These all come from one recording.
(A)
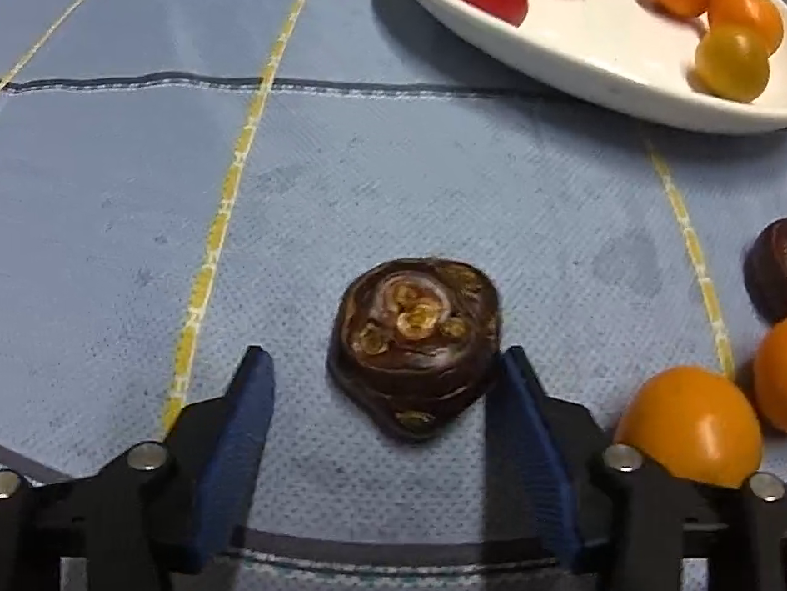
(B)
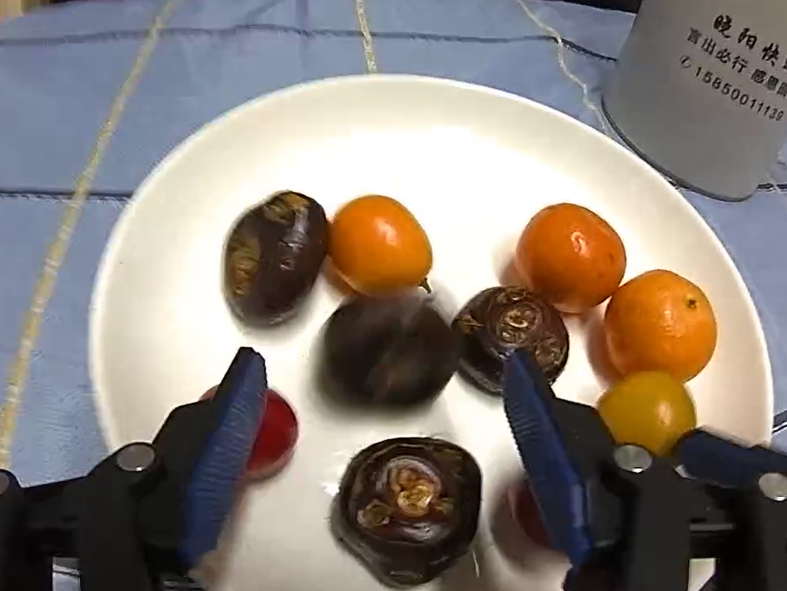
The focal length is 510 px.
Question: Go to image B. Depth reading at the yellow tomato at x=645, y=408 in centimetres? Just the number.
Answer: 13.8

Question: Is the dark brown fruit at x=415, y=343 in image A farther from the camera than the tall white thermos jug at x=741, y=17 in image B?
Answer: No.

